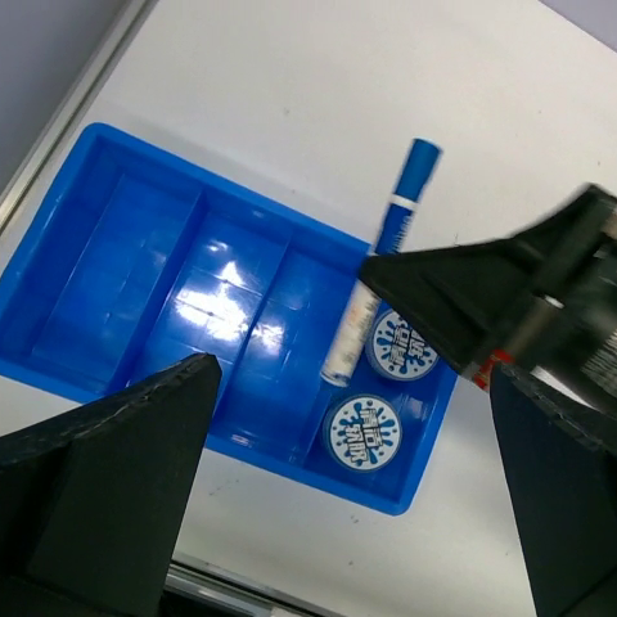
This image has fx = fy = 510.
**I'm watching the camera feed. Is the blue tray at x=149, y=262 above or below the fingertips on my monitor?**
above

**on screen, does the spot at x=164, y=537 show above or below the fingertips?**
below

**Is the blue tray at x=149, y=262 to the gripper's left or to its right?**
left

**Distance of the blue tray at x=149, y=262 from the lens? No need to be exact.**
455 millimeters

